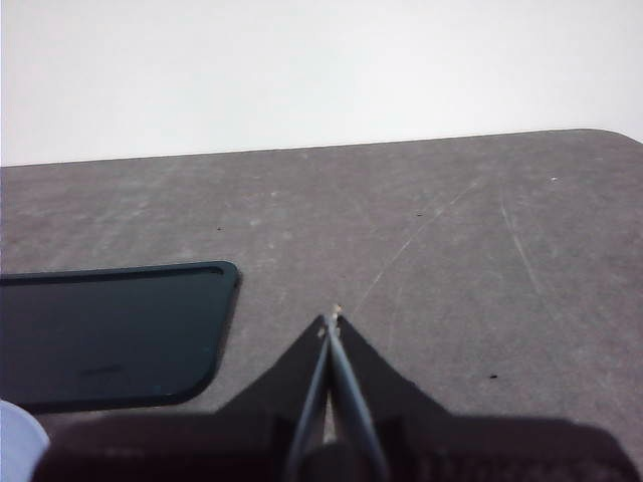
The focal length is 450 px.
### How far does the hand have to reach forward to get level with the dark tray located at (x=131, y=336)?
192 mm

### The dark tray located at (x=131, y=336), left or right of the fingertips, and how much?
left by 151 mm

